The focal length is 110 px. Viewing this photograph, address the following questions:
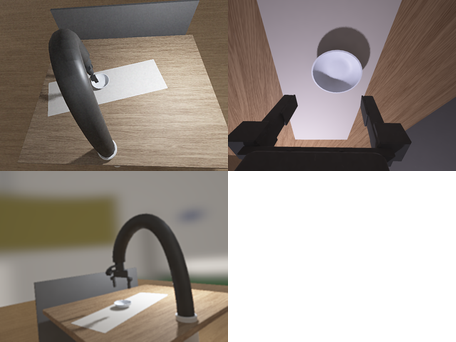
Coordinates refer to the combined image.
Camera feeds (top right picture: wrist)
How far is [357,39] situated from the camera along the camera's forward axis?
20.5cm

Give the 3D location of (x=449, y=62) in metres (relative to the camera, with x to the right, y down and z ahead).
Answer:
(0.256, -0.055, 0.252)

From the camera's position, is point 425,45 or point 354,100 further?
point 354,100

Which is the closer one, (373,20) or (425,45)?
(373,20)

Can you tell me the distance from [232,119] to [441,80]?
24.84 inches

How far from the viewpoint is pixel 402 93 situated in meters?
0.31

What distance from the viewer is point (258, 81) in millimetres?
252

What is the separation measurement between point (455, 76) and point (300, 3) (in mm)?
399

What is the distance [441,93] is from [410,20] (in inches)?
10.34

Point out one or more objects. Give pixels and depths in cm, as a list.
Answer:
- bowl [336,71]: 24.3 cm

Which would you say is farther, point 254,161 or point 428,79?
point 428,79

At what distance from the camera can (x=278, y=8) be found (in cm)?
16.7

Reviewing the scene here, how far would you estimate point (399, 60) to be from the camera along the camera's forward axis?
241 millimetres

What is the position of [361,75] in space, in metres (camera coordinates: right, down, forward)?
(0.041, -0.022, 0.226)

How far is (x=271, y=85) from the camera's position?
26.2cm

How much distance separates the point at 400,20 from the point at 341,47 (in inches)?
4.54

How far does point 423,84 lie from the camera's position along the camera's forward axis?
29.2cm

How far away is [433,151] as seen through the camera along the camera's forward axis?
44.7 centimetres
